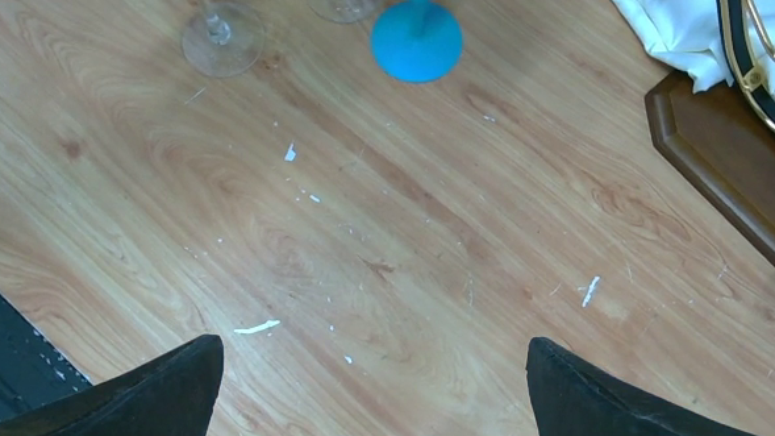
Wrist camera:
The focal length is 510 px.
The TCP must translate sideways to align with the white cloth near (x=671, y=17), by 22.5 cm to the right.
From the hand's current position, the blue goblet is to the right.
